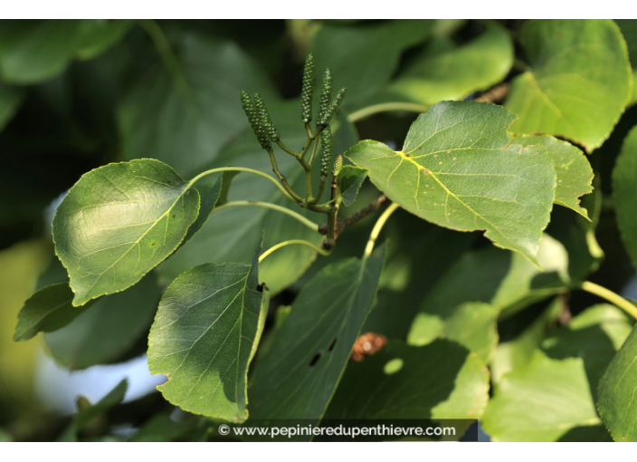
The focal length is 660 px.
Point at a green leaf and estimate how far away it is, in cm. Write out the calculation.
Pixel: (467, 174)
Edges: (362, 141), (552, 205)
Size in the image = √((552 - 362)² + (205 - 141)²) = 200 px
Physical size ≈ 6.0 cm
Depth = focal length · physical size / size in the image = 660 · 6.0 / 200 = 19.8 cm
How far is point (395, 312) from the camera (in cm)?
35.2
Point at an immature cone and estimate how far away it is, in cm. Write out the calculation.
Pixel: (308, 90)
Edges: (305, 122), (309, 53)
Size in the image = √((309 - 305)² + (122 - 53)²) = 69 px
Physical size ≈ 2.3 cm
Depth = focal length · physical size / size in the image = 660 · 2.3 / 69 = 22.0 cm
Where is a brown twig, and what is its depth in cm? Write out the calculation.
Pixel: (355, 216)
Edges: (320, 233), (387, 198)
Size in the image = √((387 - 320)² + (233 - 198)²) = 76 px
Physical size ≈ 3.0 cm
Depth = focal length · physical size / size in the image = 660 · 3.0 / 76 = 26.1 cm
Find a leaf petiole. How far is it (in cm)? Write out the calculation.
Pixel: (293, 242)
Edges: (261, 255), (329, 250)
Size in the image = √((329 - 261)² + (255 - 250)²) = 68 px
Physical size ≈ 2.6 cm
Depth = focal length · physical size / size in the image = 660 · 2.6 / 68 = 25.2 cm
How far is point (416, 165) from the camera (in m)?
0.205
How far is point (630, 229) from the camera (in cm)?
27.0
